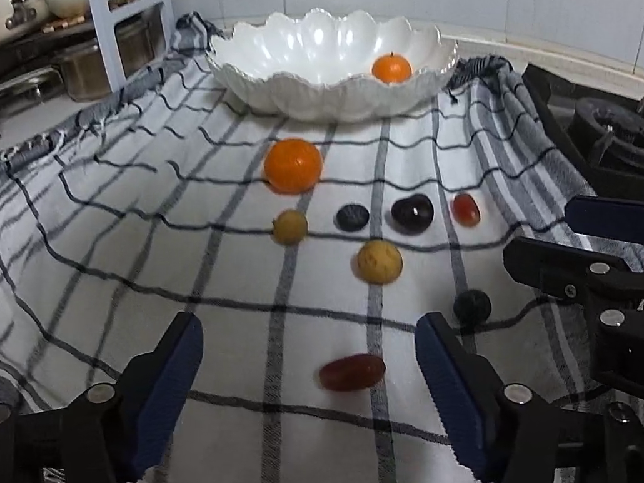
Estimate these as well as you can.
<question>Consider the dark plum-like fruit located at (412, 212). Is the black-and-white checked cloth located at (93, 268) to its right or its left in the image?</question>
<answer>Left.</answer>
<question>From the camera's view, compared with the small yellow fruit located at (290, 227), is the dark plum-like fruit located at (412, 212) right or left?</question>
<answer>Right.</answer>
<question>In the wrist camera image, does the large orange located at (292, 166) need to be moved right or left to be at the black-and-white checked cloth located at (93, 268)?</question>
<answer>Left.</answer>
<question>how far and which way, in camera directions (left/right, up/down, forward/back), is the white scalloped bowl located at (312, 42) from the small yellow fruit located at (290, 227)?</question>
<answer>Right: 1.8 cm, then up: 24.9 cm, then forward: 24.8 cm.</answer>
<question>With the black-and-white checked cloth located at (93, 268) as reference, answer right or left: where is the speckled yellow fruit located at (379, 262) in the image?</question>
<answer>Right.</answer>
